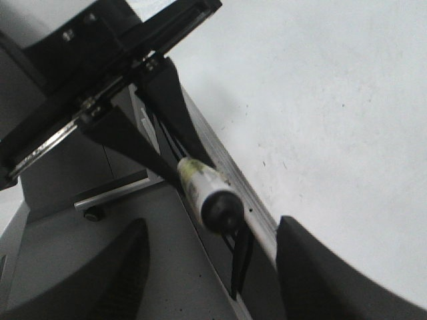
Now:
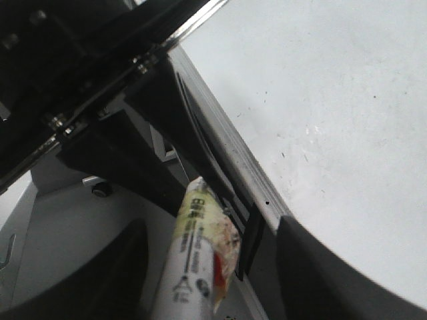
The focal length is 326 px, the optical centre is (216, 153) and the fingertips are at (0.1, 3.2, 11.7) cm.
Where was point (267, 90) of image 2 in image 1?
[248, 103]
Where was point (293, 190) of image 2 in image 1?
[274, 196]
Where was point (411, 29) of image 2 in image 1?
[373, 42]
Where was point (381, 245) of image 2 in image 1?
[355, 242]
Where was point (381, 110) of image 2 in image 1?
[350, 117]
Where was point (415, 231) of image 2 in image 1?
[384, 227]
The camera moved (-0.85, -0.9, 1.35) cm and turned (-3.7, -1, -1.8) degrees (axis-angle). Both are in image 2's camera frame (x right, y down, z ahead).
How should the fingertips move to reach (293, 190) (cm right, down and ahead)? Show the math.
In image 1: (274, 196)
Lens distortion: small
With the camera's turn undone = (274, 196) rotated by (3.7, 1, 1.8) degrees = (278, 177)
Shift in x = 278 - 293 = -15 px
Pixels from centre = 278 - 216 = 62 px
Depth = (focal length × move right - pixels from centre × move ahead) / shift = (326 × (-0.85) - 62 × 1.35) / (-15) = (-277.1 - 83.7) / (-15) = -360.8 / (-15) = 24.1 cm
Right of the camera = (x - centre x) × depth / focal length = (293 - 216) × 24.1 / 326 = 5.7 cm
Down from the camera = (y - centre y) × depth / focal length = (190 - 153) × 24.1 / 326 = 2.7 cm
Offset = (right, down, depth) - fingertips = (5.7, 2.7, 24.1) - (0.1, 3.2, 11.7) = (5.6, -0.5, 12.4) cm
If I closed now, would that point be between the fingertips? no
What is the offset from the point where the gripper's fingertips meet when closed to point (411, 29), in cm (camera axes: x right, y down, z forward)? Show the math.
In image 1: (373, 42)
Lens distortion: small
With the camera's turn undone = (373, 42) rotated by (3.7, 1, 1.8) degrees = (388, 22)
Shift in x = 388 - 411 = -23 px
Pixels from centre = 388 - 216 = 172 px
Depth = (focal length × move right - pixels from centre × move ahead) / shift = (326 × (-0.85) - 172 × 1.35) / (-23) = (-277.1 - 232.2) / (-23) = -509.3 / (-23) = 22.1 cm
Right of the camera = (x - centre x) × depth / focal length = (411 - 216) × 22.1 / 326 = 13.2 cm
Down from the camera = (y - centre y) × depth / focal length = (29 - 153) × 22.1 / 326 = -8.4 cm
Offset = (right, down, depth) - fingertips = (13.2, -8.4, 22.1) - (0.1, 3.2, 11.7) = (13.1, -11.6, 10.4) cm
If I closed now, would that point be between the fingertips? no
